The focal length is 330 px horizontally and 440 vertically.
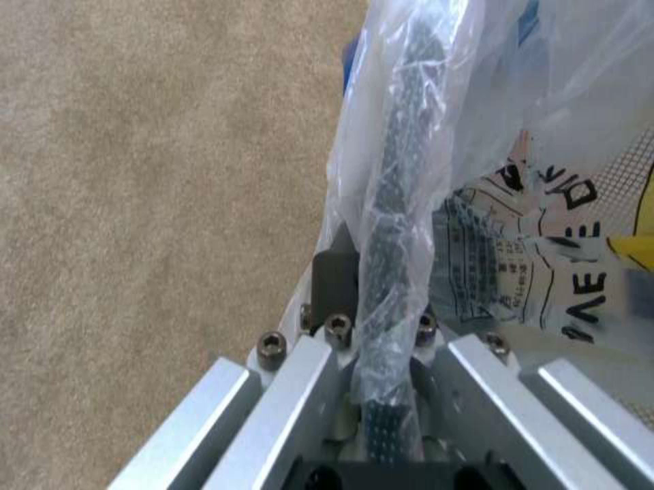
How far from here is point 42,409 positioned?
0.344m

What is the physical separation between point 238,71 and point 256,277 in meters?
0.250

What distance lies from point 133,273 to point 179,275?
2.03 inches

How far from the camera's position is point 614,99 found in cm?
18.6

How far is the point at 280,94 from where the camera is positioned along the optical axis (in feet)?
1.716

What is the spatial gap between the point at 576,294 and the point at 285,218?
345 millimetres

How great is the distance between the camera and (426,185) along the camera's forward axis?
9.8cm

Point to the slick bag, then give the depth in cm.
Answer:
(402, 170), 9.8 cm

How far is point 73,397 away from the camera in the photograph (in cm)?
35.4

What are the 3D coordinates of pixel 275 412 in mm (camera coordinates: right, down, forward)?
(-11, 27, 73)

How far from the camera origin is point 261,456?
6.4 centimetres

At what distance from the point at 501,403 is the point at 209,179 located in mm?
447

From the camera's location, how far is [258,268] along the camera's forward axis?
0.448m

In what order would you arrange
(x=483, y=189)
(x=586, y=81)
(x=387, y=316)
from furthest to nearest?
(x=483, y=189), (x=586, y=81), (x=387, y=316)

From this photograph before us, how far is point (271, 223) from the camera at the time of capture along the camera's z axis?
46.9 cm

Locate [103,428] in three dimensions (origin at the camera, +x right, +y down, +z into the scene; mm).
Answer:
(-242, 147, 355)

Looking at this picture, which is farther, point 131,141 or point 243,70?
point 243,70

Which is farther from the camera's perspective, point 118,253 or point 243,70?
point 243,70
